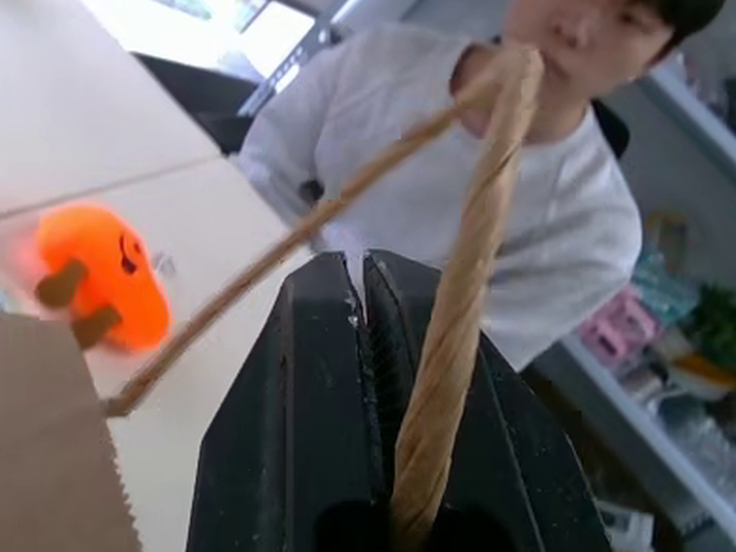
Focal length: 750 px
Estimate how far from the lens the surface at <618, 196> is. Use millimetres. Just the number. 881
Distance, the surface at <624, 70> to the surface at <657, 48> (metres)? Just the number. 0.038
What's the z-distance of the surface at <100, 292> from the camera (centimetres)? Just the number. 37.9
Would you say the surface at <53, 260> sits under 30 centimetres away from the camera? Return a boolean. False
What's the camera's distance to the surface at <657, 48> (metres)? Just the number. 0.759
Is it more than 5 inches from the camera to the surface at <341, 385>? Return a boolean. False
